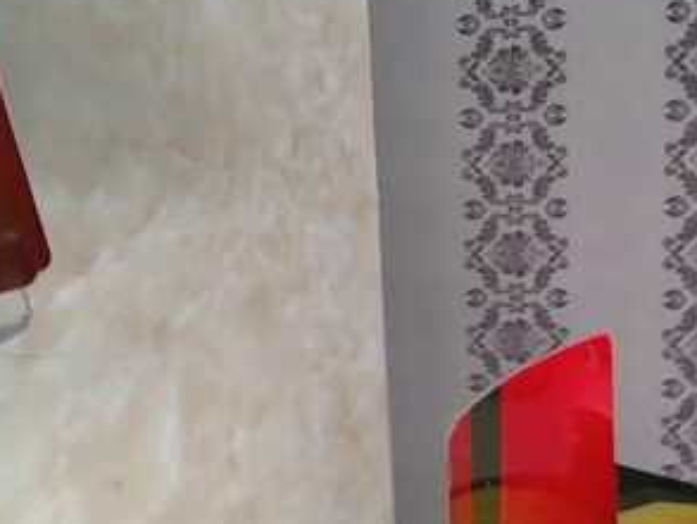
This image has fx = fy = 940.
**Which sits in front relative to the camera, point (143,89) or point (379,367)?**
Point (143,89)

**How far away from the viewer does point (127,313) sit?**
335 mm

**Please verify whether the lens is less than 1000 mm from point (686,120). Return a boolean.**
True

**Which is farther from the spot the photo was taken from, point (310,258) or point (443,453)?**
Point (443,453)

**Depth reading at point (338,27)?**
528 mm

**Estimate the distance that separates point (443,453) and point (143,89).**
396 mm

